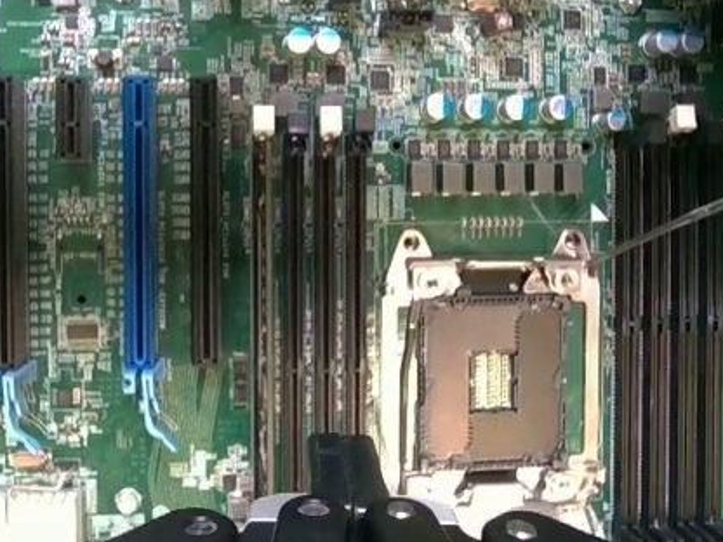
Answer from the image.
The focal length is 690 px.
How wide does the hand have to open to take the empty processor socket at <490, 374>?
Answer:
Approximately 1.9 in.
